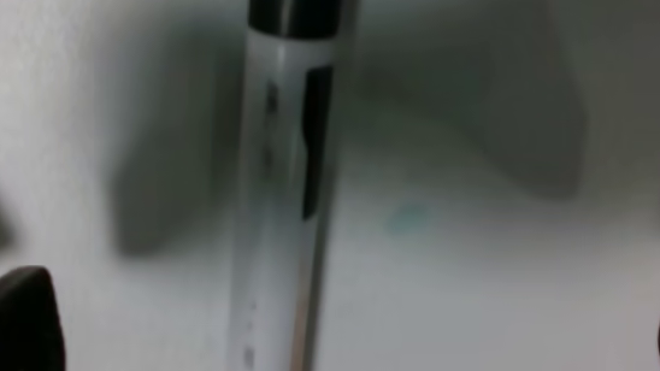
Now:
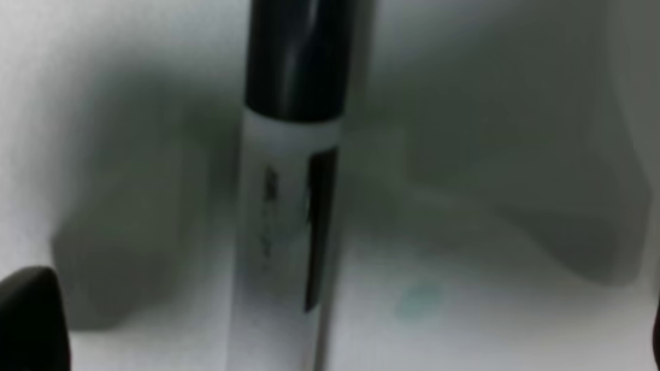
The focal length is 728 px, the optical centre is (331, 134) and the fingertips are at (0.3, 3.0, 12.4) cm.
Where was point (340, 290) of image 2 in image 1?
[337, 209]
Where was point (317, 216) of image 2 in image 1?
[314, 129]
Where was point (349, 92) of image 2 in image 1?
[343, 14]
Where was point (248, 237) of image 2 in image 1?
[251, 150]
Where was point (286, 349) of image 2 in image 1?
[286, 255]
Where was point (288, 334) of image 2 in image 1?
[288, 240]
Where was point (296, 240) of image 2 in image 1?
[295, 150]
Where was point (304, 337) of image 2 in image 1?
[302, 243]
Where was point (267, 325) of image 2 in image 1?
[270, 232]
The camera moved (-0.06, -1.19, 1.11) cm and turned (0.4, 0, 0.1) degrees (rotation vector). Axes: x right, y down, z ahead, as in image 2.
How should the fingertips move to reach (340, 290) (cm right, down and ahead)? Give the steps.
Match in image 1: (337, 209)
Lens distortion: small
Without the rotation = (337, 209) rotated by (-0.4, 0, -0.1) degrees = (337, 214)
Disparity in y = 214 - 290 = -76 px
Pixels from centre = 214 - 134 = 80 px
Depth = (focal length * move down - pixels from centre * move ahead) / disparity = (728 * (-1.19) - 80 * 1.11) / (-76) = (-866.32 - 88.8) / (-76) = -955.12 / (-76) = 12.6 cm
Right of the camera = (x - centre x) * depth / focal length = (340 - 331) * 12.6 / 728 = 0.2 cm
Down from the camera = (y - centre y) * depth / focal length = (290 - 134) * 12.6 / 728 = 2.7 cm
Offset = (right, down, depth) - fingertips = (0.2, 2.7, 12.6) - (0.3, 3.0, 12.4) = (-0.1, -0.3, 0.2) cm
Would the fingertips close on that exact spot? yes
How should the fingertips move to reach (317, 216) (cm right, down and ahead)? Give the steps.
Match in image 1: (314, 129)
Lens distortion: small
Without the rotation = (314, 129) rotated by (-0.4, 0, -0.1) degrees = (314, 134)
Disparity in y = 134 - 216 = -82 px
Pixels from centre = 134 - 134 = 0 px
Depth = (focal length * move down - pixels from centre * move ahead) / disparity = (728 * (-1.19) - 0 * 1.11) / (-82) = (-866.32 - 0) / (-82) = -866.32 / (-82) = 10.6 cm
Right of the camera = (x - centre x) * depth / focal length = (317 - 331) * 10.6 / 728 = -0.2 cm
Down from the camera = (y - centre y) * depth / focal length = (216 - 134) * 10.6 / 728 = 1.2 cm
Offset = (right, down, depth) - fingertips = (-0.2, 1.2, 10.6) - (0.3, 3.0, 12.4) = (-0.5, -1.8, -1.8) cm
Would the fingertips close on that exact spot? no
